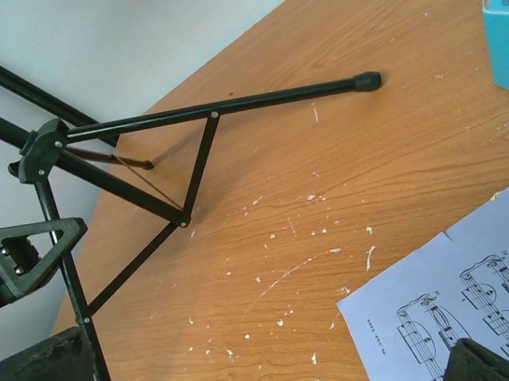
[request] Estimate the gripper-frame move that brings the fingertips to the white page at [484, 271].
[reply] 13.1 centimetres right / 5.7 centimetres down / 11.6 centimetres forward.
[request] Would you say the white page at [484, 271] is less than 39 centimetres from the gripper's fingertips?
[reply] Yes.
